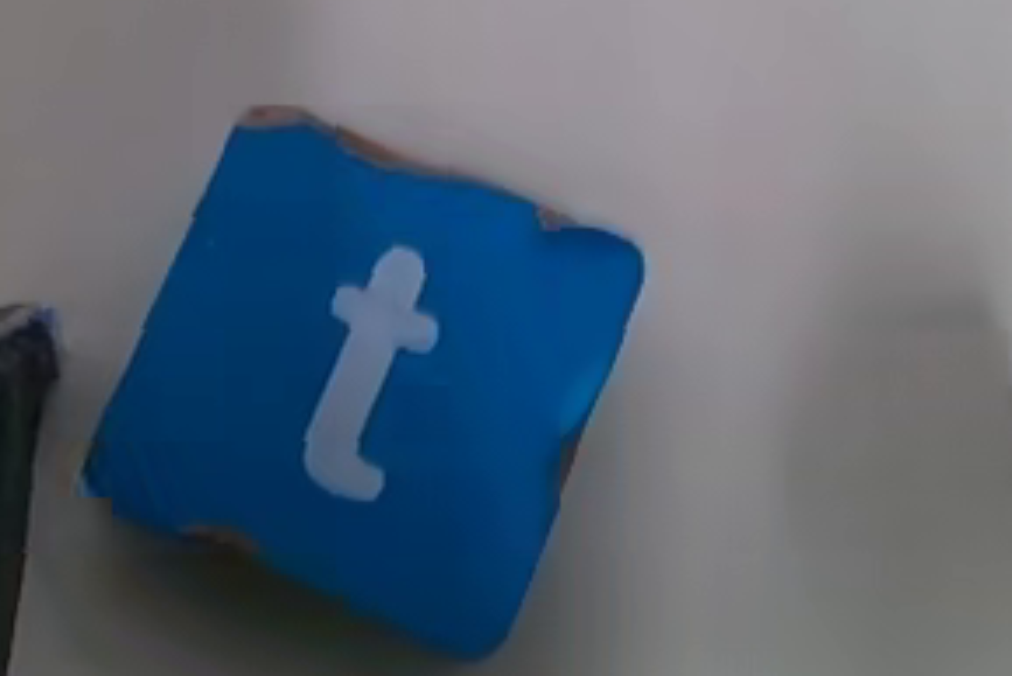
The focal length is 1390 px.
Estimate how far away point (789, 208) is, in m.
0.109
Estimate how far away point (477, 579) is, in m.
0.093
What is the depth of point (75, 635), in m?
0.095
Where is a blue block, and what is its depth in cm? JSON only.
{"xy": [379, 345], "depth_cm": 9.5}
